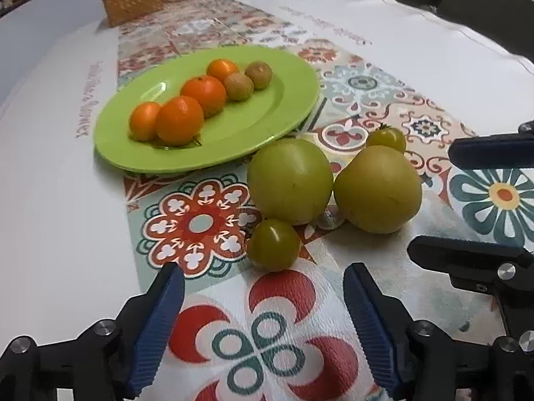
The real-world width of the big green fruit at x=290, y=179 is close to 4.6 cm.
The z-distance from the camera to the green plate is 26.2 cm.
As far as I can tell, the big green fruit at x=290, y=179 is 15.9 cm from the camera.
